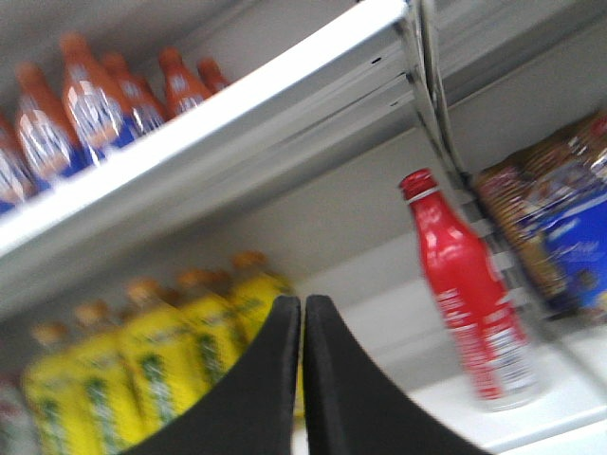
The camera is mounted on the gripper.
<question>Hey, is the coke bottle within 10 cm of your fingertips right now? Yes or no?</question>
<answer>no</answer>
